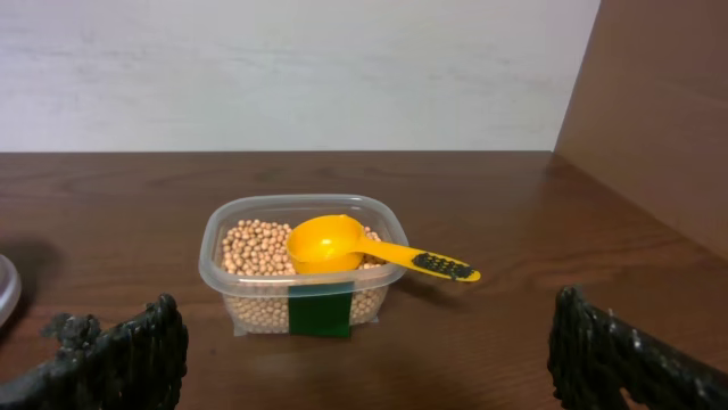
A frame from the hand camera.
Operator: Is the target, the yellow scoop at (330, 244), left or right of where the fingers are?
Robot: left
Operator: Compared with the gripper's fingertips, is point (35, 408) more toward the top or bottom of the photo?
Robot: bottom
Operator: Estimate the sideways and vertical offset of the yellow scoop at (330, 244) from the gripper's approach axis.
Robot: left by 2.5 centimeters, then down by 8.2 centimeters
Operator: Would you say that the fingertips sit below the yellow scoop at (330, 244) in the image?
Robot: yes
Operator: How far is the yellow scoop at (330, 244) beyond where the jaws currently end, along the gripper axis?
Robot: 18.5 centimeters
